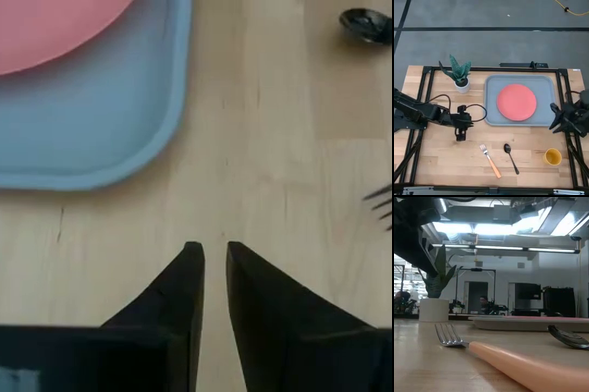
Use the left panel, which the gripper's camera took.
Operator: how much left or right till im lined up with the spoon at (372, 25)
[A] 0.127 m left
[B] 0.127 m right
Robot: [B] 0.127 m right
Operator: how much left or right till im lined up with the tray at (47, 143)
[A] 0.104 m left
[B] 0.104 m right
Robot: [A] 0.104 m left
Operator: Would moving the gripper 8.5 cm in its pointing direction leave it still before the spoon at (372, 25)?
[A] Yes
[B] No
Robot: [A] Yes
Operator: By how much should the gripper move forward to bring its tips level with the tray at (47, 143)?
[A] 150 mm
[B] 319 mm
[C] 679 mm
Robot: [A] 150 mm
